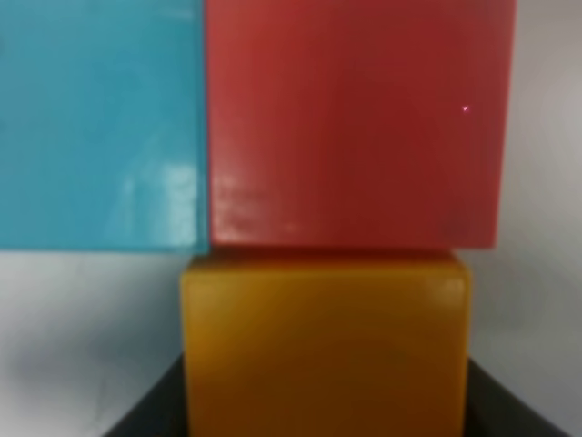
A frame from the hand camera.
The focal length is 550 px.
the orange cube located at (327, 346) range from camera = 8.8 centimetres.
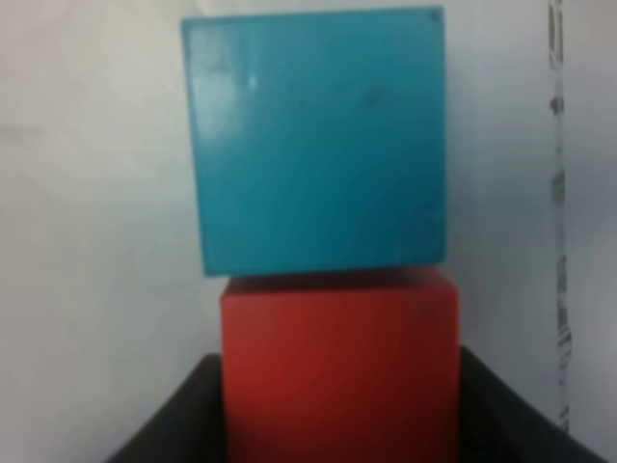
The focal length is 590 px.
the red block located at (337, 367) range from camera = 10.0 centimetres.
